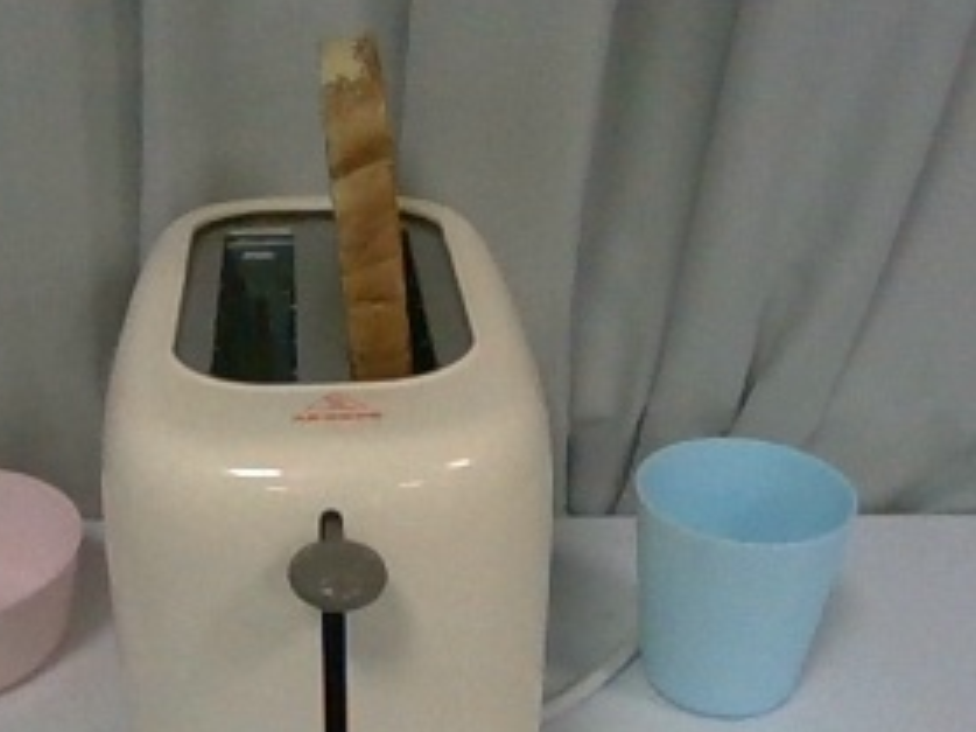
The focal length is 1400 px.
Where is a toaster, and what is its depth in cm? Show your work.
Pixel: (327, 541)
Edges: (106, 546), (547, 546)
Apparent size = 547 − 106 = 441 px
Physical size ≈ 12.3 cm
Depth = focal length × physical size ÷ apparent size = 1400 × 12.3 ÷ 441 = 39.0 cm
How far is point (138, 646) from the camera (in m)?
0.400
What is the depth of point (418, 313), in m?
0.470
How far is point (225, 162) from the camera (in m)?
0.524
